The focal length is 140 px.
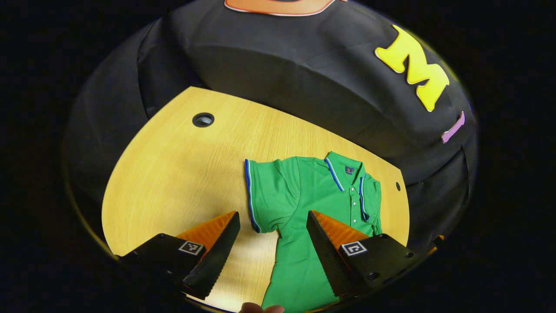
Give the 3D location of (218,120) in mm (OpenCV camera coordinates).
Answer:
(-140, -104, 301)

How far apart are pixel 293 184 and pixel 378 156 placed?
1.600ft

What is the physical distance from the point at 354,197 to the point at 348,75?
0.355 m

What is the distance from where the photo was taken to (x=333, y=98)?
12.70 inches

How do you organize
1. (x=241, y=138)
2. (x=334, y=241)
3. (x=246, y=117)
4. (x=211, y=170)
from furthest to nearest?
(x=246, y=117), (x=241, y=138), (x=211, y=170), (x=334, y=241)

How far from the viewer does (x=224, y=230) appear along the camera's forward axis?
99mm

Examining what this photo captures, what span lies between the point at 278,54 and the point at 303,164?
0.307 m

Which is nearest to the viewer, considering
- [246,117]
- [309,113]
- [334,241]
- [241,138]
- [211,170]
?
[334,241]

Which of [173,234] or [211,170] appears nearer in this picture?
[173,234]

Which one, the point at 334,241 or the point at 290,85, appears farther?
the point at 290,85

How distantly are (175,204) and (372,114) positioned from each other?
541mm

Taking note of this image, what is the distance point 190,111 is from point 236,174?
225mm

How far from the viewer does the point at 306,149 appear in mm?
351

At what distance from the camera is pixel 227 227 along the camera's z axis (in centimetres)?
10.7

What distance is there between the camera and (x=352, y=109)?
1.116 feet

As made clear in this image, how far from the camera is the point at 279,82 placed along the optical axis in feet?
1.019

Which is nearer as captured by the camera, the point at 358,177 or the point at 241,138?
the point at 241,138

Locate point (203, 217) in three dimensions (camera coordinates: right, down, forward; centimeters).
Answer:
(-11.7, 10.7, 18.2)

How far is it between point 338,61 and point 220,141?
0.346 meters

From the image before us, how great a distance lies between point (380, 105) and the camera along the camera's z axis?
293 millimetres

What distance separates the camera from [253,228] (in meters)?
0.202

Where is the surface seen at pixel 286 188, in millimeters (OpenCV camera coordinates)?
(18, 64, 265)

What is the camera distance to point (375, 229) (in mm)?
269
